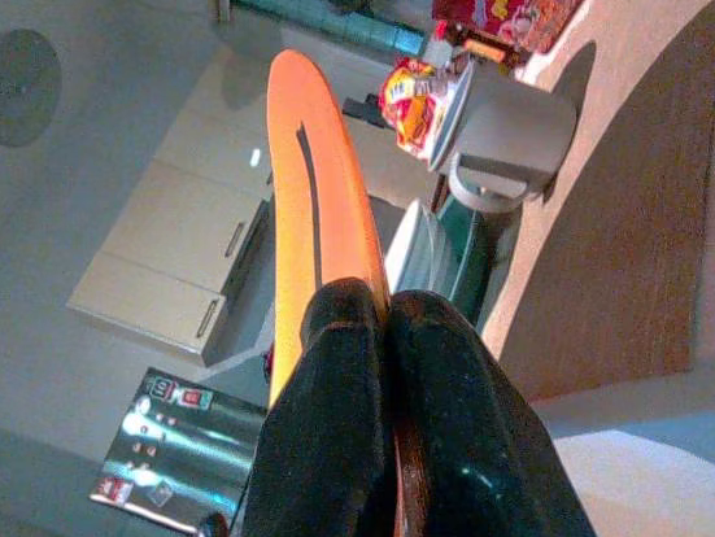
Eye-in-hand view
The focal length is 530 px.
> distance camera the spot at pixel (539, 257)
13.1 in
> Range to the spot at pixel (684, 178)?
8.1 in
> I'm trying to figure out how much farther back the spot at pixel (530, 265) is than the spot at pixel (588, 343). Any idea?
4.4 in
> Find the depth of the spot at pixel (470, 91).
13.7 in
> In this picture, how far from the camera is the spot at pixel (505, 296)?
14.5 in
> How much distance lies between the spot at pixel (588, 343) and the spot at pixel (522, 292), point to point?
4.4 in
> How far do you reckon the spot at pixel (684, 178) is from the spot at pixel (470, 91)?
6.8 in
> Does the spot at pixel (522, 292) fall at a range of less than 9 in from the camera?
No
